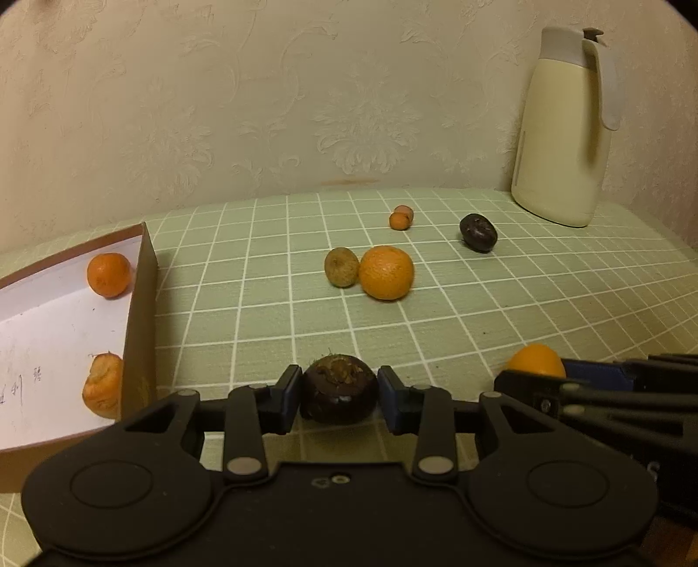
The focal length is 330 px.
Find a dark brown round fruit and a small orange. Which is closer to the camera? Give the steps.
Dark brown round fruit: pixel (340, 388), depth ~ 13.4 cm
Small orange: pixel (386, 268), depth ~ 21.4 cm
Comparison: 13.4 < 21.4
Closer to the camera: dark brown round fruit
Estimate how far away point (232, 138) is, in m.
0.359
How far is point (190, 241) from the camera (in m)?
0.306
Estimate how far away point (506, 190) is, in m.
0.460
